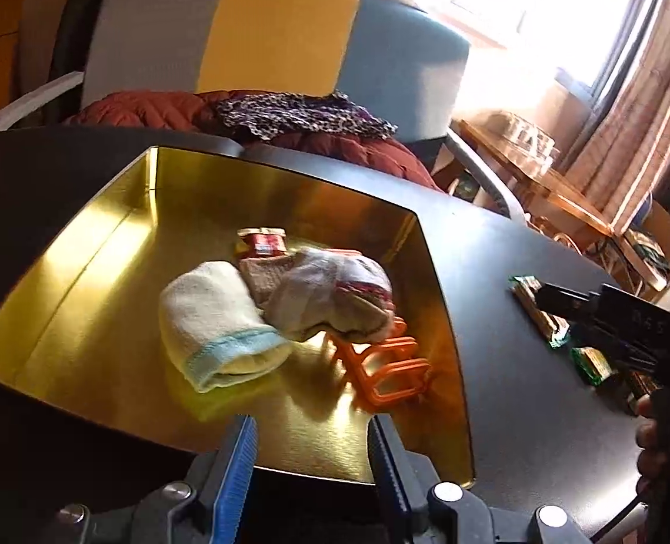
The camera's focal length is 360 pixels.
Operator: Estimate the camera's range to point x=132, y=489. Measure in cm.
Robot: 14.5 cm
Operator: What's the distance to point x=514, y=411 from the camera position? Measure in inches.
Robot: 10.8 in
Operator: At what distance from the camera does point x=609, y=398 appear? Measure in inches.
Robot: 13.4 in
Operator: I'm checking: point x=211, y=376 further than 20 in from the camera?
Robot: nope
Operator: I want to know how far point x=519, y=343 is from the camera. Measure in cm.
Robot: 35.2 cm
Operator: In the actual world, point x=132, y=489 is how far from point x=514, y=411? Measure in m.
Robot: 0.300 m
